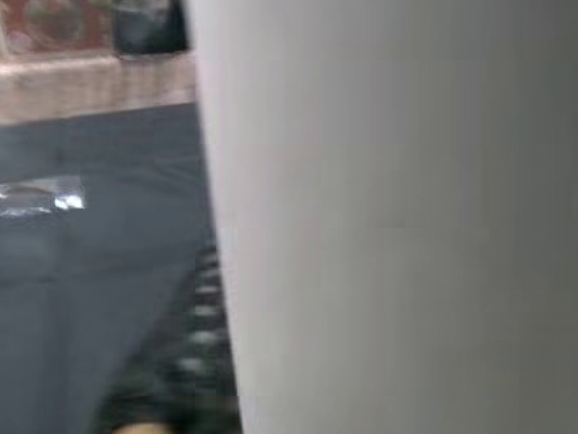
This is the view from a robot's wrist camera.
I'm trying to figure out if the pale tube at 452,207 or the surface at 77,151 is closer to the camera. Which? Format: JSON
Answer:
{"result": "pale tube at 452,207"}
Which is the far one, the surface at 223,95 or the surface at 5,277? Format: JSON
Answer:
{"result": "surface at 5,277"}
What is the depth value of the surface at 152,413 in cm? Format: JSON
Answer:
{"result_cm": 6.7}
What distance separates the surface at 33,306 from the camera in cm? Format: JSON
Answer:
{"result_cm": 33.1}
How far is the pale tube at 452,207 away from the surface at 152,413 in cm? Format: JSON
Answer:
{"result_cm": 4.7}
